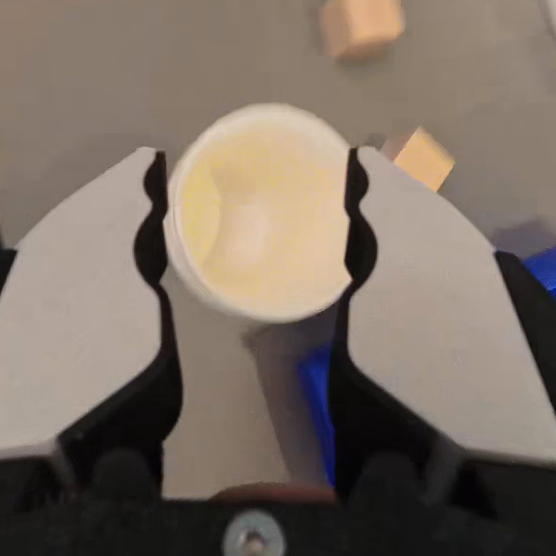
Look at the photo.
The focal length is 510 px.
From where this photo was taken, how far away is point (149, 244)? From where the picture was taken, point (149, 244) is about 9.7 cm away.
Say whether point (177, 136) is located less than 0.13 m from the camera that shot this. nope
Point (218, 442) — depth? From the viewpoint of this photo, point (218, 442) is 35.0 cm away.
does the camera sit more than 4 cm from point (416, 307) yep
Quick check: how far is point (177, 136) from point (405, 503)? The distance from point (177, 136) to point (405, 503) is 30.6 cm.
